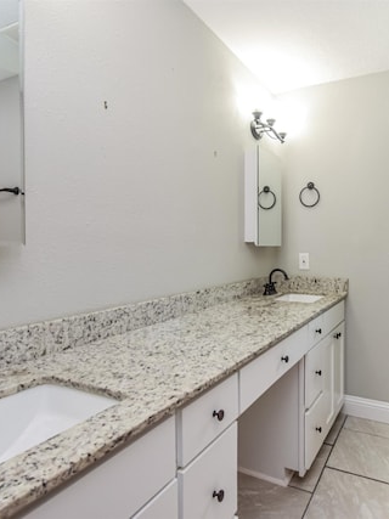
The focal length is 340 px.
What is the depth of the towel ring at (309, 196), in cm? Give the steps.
Opposite edges: (310, 181), (310, 208)
Physical size ≈ 20.3 cm
Size in the image = 208 - 181 = 27 px
Distance from the camera = focal length * physical size / size in the image = 340 * 20.3 / 27 = 255.6 cm
